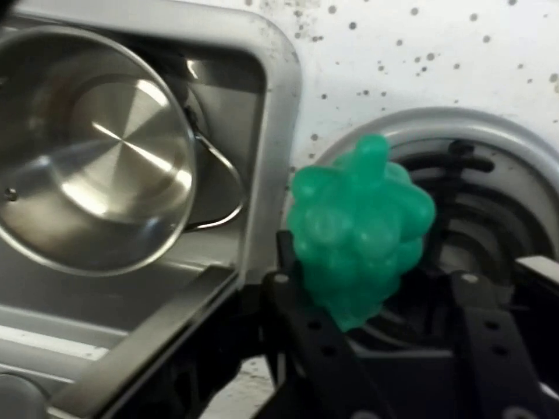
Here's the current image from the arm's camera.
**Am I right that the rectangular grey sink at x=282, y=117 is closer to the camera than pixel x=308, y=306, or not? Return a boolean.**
False

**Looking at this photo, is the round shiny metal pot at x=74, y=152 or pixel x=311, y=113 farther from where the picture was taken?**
round shiny metal pot at x=74, y=152

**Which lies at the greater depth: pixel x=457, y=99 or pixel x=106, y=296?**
pixel x=106, y=296

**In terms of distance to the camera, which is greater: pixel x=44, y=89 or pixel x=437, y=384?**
pixel x=44, y=89

